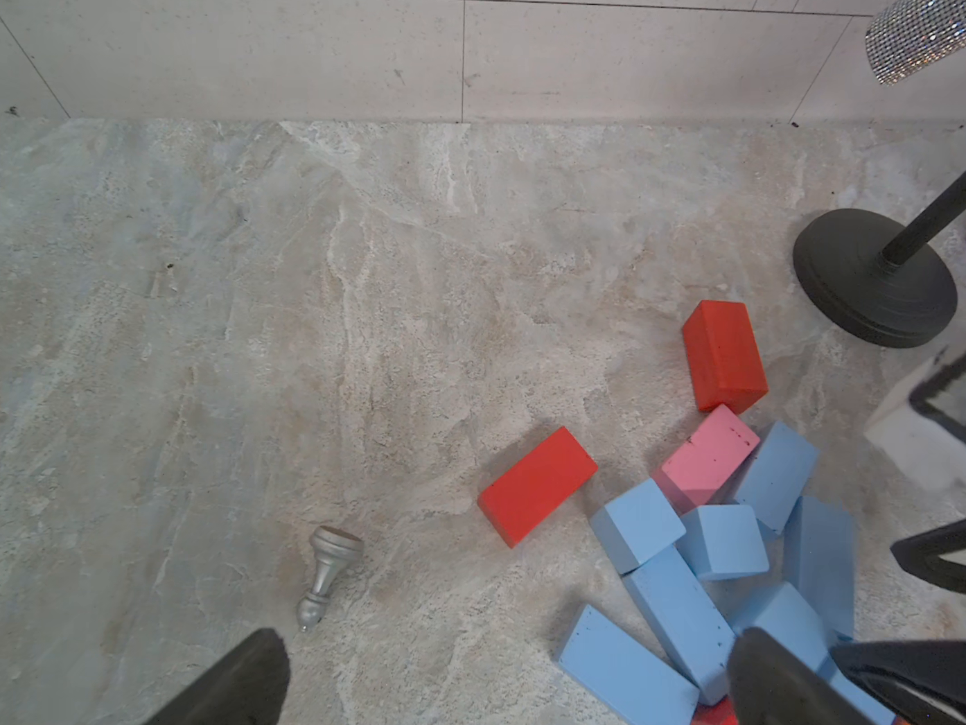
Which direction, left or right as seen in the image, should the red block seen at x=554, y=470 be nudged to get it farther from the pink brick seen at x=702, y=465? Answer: Left.
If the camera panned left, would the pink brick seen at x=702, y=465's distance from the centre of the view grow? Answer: Yes.
